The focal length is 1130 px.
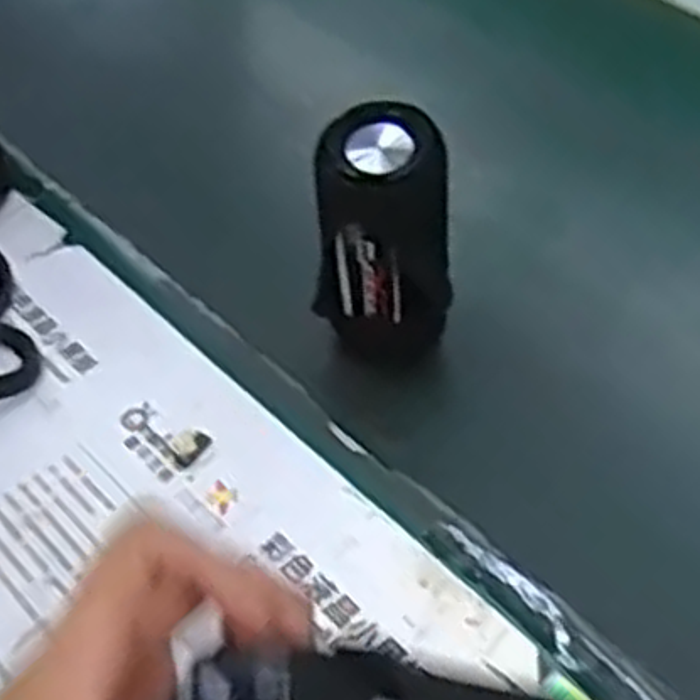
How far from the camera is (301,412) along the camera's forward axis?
59.6 cm

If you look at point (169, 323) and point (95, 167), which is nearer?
point (169, 323)

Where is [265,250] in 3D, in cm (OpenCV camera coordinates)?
(-10.1, -12.0, 136.3)

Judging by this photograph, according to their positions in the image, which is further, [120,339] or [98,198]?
[98,198]

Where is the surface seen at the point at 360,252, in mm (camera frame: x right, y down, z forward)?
(5, -50, 573)

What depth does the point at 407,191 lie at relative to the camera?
0.551 meters

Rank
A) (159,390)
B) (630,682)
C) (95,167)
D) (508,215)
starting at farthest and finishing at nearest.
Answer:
(95,167) > (508,215) > (159,390) > (630,682)

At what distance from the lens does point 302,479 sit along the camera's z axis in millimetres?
570

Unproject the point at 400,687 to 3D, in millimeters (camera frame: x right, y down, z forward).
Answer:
(15, 100, 338)

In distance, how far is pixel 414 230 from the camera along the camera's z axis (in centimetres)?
57.9

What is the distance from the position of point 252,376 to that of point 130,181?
740mm

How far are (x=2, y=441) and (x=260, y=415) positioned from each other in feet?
0.441

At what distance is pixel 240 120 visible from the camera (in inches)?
51.89

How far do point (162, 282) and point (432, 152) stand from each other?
20.4cm

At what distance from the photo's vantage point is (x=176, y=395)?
2.021 feet

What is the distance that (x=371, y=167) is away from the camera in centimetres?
55.8

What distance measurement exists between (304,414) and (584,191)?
1.638ft

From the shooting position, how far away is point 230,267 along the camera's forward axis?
4.500ft

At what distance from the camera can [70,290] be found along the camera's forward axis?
677mm

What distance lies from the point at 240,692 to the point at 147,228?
1.028 meters

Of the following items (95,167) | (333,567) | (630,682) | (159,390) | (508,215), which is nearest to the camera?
(630,682)

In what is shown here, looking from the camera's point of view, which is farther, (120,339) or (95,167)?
(95,167)

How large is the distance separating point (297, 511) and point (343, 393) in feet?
0.423
